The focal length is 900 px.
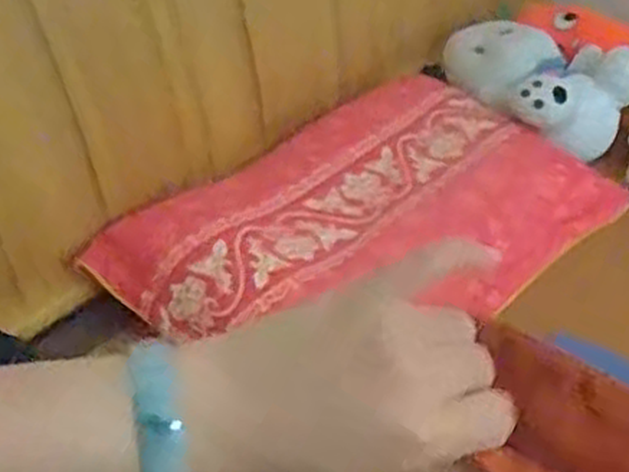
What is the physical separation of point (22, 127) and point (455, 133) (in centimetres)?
58.2

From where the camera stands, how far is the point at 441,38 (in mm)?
1484

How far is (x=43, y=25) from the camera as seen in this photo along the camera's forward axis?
105.2 cm

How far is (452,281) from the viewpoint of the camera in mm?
1101

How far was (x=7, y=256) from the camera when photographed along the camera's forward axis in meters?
1.10

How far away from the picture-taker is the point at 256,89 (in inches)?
49.14

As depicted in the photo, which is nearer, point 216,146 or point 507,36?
point 216,146

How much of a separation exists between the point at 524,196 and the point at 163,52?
1.621 ft

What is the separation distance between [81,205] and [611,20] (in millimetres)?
945

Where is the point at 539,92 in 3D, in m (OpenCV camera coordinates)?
(0.316, -0.202, 1.239)

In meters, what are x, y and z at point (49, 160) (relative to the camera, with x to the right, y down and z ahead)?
(-0.316, -0.091, 1.100)

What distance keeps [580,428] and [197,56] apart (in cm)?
95.9

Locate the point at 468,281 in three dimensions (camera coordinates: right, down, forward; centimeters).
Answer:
(19.2, 5.7, 110.5)

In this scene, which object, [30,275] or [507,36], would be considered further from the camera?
[507,36]

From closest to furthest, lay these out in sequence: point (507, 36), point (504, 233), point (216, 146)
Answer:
1. point (504, 233)
2. point (216, 146)
3. point (507, 36)

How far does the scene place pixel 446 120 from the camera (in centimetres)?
130.4

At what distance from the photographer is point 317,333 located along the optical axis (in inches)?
11.98

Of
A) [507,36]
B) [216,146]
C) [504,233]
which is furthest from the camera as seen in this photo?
[507,36]

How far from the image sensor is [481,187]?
1.15 meters

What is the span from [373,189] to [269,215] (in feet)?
0.49

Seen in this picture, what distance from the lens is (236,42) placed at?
1.24 m

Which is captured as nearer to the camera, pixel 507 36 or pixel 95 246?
pixel 95 246

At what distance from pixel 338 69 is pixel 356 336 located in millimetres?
1098
